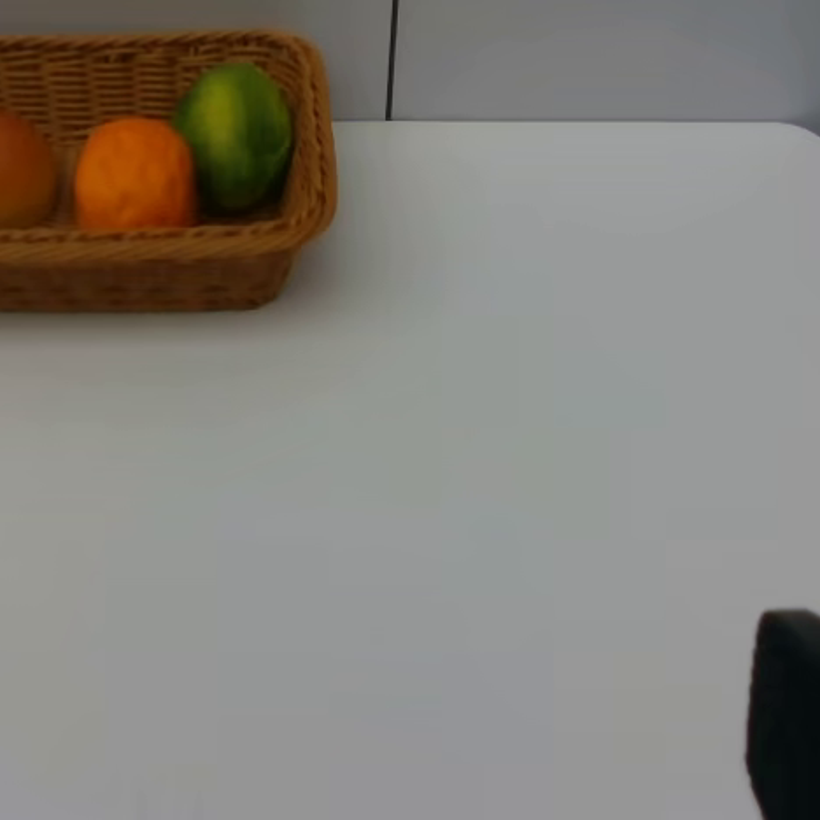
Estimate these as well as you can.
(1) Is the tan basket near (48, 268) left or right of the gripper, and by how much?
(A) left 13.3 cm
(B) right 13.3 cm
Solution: A
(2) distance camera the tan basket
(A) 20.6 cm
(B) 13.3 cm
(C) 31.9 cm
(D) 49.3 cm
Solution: D
